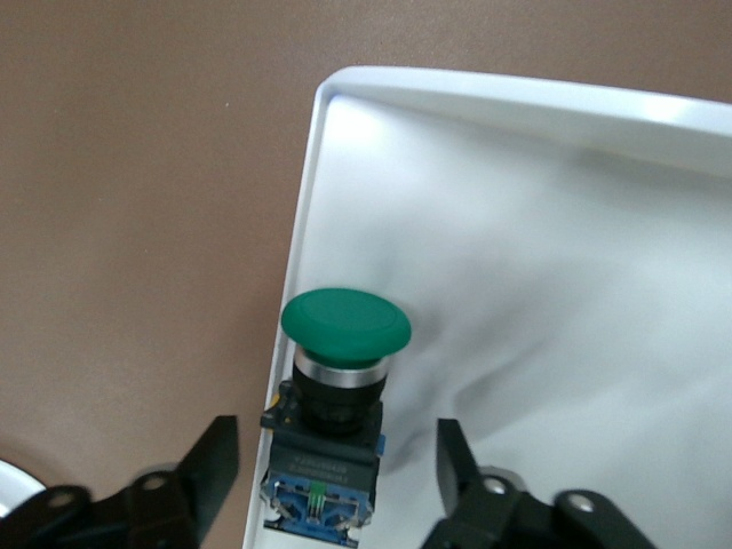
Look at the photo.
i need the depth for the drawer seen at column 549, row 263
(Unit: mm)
About 137 millimeters
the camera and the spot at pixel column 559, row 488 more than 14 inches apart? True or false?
False
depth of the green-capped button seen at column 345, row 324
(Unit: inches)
About 5 inches
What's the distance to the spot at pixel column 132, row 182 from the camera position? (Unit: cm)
About 23 centimeters
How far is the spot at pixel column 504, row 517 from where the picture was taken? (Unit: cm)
About 10 centimeters
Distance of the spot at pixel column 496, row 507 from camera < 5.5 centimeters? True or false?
False
